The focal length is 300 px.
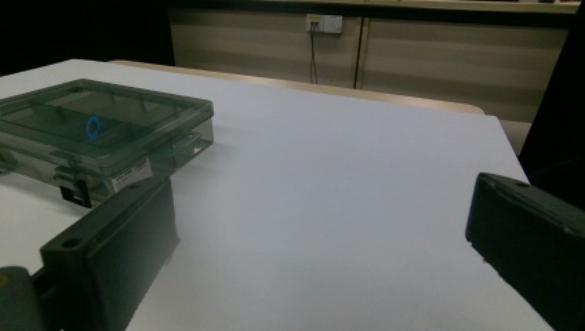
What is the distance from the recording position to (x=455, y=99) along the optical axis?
149.6 cm

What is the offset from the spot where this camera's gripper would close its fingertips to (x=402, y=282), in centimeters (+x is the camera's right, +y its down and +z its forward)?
(5.9, 6.5, 7.1)

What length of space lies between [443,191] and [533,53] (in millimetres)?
1509

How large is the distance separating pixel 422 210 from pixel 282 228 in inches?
4.48

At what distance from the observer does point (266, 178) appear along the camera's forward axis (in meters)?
0.28

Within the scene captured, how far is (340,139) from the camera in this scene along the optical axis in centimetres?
33.7

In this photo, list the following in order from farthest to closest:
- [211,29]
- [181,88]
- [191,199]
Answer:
1. [211,29]
2. [181,88]
3. [191,199]

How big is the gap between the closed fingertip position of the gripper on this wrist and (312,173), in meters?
0.17

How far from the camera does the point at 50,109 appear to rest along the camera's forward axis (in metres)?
0.30

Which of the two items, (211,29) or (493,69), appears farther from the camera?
(211,29)

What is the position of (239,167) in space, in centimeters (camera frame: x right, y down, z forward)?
(-5.1, 0.2, 28.9)

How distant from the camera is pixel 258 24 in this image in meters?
1.55

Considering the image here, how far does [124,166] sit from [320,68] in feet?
4.86

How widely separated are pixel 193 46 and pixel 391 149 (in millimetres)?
1663

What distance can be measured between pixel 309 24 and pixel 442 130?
1.29 m

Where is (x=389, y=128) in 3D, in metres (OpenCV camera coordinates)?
(0.119, -0.044, 0.363)

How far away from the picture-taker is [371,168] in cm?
29.0

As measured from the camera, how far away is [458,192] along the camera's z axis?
259 mm

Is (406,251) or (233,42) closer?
(406,251)

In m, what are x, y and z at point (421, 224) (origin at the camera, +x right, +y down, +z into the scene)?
(0.098, 0.045, 0.226)

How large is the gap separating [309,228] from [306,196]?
38 mm

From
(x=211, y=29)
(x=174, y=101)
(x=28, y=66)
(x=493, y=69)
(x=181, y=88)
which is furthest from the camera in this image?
(x=211, y=29)

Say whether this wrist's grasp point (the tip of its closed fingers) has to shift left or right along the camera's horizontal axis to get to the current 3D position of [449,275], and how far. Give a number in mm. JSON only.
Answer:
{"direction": "right", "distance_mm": 90}

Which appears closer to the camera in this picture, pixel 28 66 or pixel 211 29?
pixel 28 66

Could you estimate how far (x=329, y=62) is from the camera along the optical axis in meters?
1.56

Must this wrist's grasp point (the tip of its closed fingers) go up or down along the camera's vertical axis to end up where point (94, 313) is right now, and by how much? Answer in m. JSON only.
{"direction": "down", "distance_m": 0.022}

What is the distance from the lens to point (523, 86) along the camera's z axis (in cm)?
139.2
